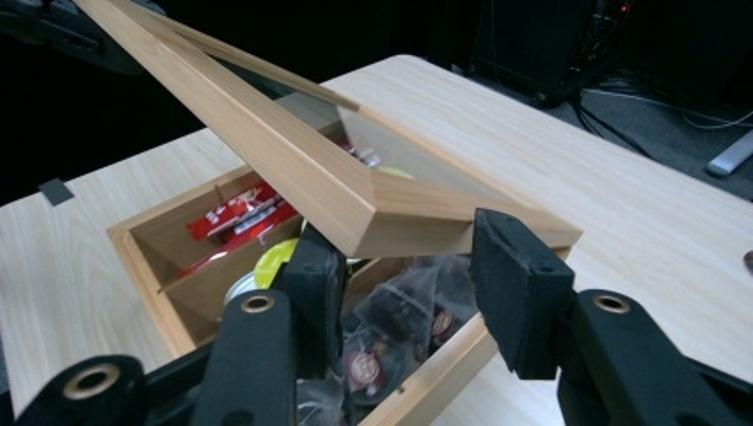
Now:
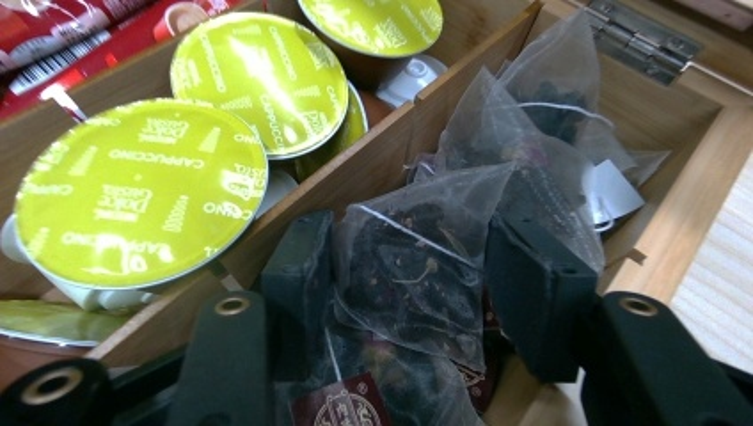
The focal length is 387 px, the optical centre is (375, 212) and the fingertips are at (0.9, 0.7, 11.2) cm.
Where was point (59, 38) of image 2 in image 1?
[256, 210]
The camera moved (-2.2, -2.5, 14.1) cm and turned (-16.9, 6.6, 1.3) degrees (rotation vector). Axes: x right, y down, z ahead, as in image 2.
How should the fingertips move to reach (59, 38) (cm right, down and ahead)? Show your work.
Same point in image 1: (256, 210)
Lens distortion: small
Corrected for the turn = (256, 210) rotated by (16.9, -6.6, -1.3) degrees = (197, 93)
Disparity in x = 197 - 59 = 138 px
Pixels from centre = 197 - 375 = -178 px
Depth = (focal length · move right - pixels from centre · move ahead) / disparity = (387 · (-2.2) - (-178) · 14.1) / 138 = (-851.4 - (-2509.8)) / 138 = 1658.4 / 138 = 12.0 cm
Right of the camera = (x - centre x) · depth / focal length = (59 - 375) · 12.0 / 387 = -9.8 cm
Down from the camera = (y - centre y) · depth / focal length = (38 - 212) · 12.0 / 387 = -5.4 cm
From the fingertips = (right, down, depth) - fingertips = (-9.8, -5.4, 12.0) - (0.9, 0.7, 11.2) = (-10.7, -6.1, 0.8) cm
Between the fingers? no
